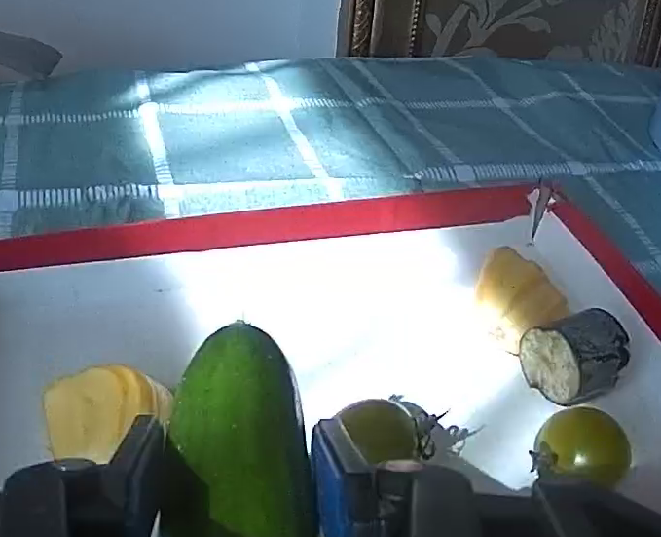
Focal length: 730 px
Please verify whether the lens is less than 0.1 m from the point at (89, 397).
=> Nope.
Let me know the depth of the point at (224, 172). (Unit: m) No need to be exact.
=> 0.41
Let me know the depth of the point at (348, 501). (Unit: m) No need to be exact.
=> 0.11
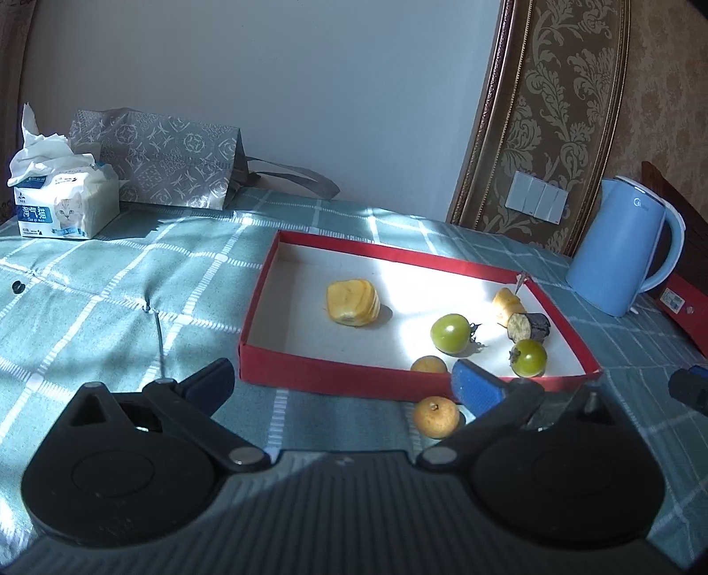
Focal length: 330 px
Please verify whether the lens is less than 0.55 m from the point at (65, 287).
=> Yep.
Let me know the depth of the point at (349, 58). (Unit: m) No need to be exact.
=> 0.58
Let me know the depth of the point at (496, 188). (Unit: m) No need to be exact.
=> 0.65
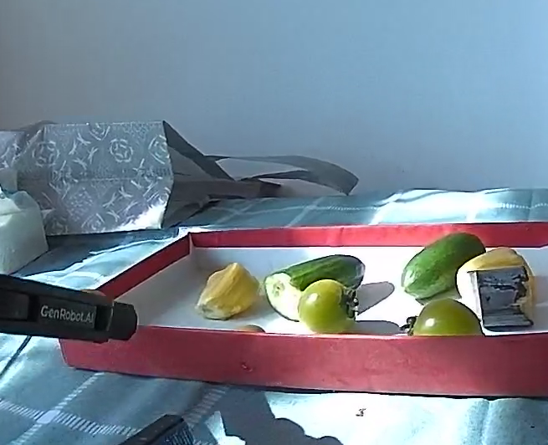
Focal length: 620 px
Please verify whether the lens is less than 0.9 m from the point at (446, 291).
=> Yep.
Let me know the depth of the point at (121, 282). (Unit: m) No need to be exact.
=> 0.45
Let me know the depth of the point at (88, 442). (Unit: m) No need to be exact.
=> 0.30
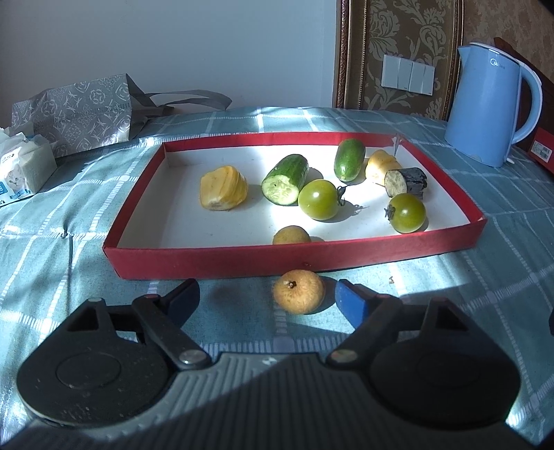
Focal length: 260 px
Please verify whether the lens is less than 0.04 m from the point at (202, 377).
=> Nope.
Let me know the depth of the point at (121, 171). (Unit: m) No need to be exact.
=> 0.30
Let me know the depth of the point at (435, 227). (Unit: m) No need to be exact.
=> 0.21
